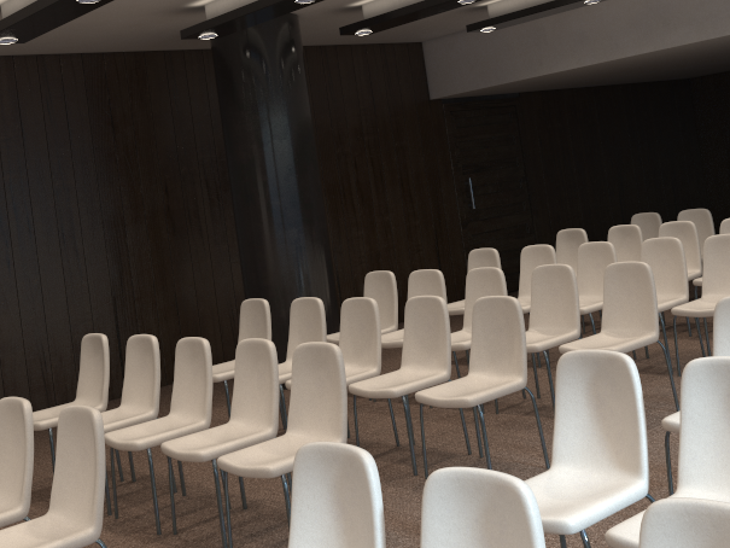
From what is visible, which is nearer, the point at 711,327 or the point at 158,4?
the point at 158,4

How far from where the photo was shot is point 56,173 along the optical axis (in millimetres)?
9450

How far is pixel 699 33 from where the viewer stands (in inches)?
373

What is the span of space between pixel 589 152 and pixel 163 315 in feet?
22.0

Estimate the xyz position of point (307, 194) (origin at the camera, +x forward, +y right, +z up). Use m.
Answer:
(9.01, -0.49, 0.68)

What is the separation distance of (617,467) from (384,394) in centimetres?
228

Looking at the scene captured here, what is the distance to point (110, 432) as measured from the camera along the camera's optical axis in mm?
5945

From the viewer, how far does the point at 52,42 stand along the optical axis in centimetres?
883

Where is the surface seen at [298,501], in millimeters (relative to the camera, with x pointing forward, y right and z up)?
(3258, -194, -661)

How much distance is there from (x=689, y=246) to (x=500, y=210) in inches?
166

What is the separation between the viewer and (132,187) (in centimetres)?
991

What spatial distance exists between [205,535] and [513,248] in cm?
827

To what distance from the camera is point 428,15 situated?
8633 mm

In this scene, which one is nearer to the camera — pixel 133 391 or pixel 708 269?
pixel 133 391

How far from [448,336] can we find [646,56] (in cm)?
535

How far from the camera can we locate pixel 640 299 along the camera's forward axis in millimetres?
6584

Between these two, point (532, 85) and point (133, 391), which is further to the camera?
point (532, 85)

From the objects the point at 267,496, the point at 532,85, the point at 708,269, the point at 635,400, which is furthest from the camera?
the point at 532,85

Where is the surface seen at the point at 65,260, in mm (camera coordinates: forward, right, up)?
(9512, -2650, 135)

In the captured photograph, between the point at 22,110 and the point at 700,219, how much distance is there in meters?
6.41

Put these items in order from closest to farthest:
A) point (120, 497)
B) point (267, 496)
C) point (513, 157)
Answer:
point (267, 496) → point (120, 497) → point (513, 157)

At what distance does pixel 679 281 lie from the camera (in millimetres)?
7745

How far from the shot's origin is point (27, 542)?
14.0 ft
